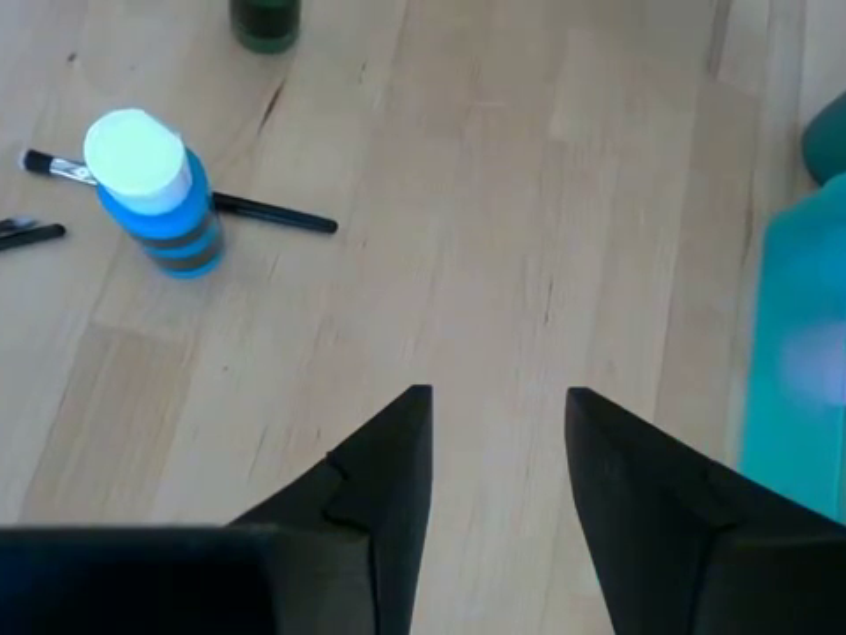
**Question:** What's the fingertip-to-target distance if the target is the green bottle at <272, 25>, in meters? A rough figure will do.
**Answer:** Approximately 0.24 m

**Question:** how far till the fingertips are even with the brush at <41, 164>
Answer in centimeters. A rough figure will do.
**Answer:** Approximately 16 cm

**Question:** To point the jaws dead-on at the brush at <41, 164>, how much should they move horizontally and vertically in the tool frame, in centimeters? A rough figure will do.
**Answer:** 19 cm to the left, 3 cm up

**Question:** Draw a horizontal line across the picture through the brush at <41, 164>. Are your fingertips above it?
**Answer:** No

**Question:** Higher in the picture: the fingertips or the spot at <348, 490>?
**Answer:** The fingertips

